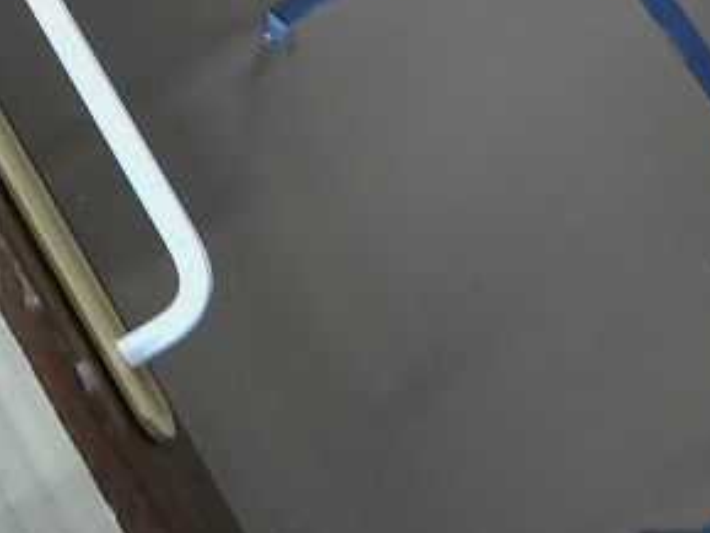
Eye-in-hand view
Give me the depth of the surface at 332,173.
42.8 cm
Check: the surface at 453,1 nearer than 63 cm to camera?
yep
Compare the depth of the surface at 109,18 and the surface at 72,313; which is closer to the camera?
the surface at 72,313
